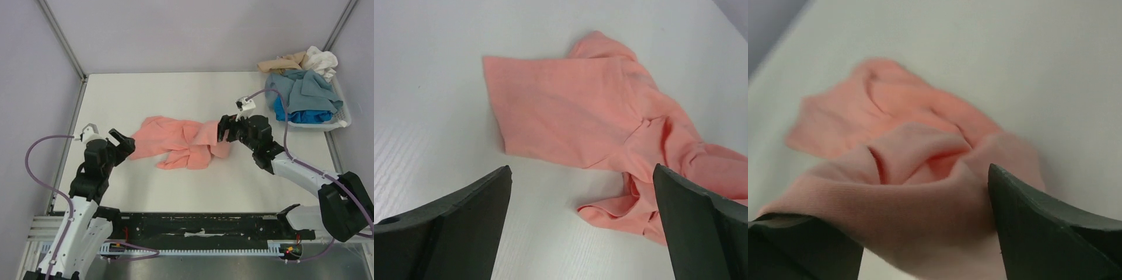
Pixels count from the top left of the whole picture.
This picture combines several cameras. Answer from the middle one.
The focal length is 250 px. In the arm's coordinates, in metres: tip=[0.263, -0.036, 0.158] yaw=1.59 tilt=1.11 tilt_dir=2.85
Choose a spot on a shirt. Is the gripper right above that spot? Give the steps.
Shirt: at (568, 111)
Spot straight below the gripper: (510, 173)
Offset right in the picture ≈ 0.070 m
Offset up in the picture ≈ 0.081 m
Picture right, in the arm's axes = (cos(yaw), sin(yaw)) = (cos(1.59), sin(1.59)) = (-0.019, 1.000)
Picture up, in the arm's axes = (-sin(yaw), cos(yaw)) = (-1.000, -0.019)
Move = offset right × picture right + offset up × picture up = 0.070 × (-0.019, 1.000) + 0.081 × (-1.000, -0.019) = (-0.082, 0.068) m
Target = tip + move = (0.263, -0.036) + (-0.082, 0.068) = (0.181, 0.032) m
Length of the move = √((-0.082)² + 0.068²) = 0.107 m
Lined up (within 0.02 m)? 0.107 ≥ 0.02, so no
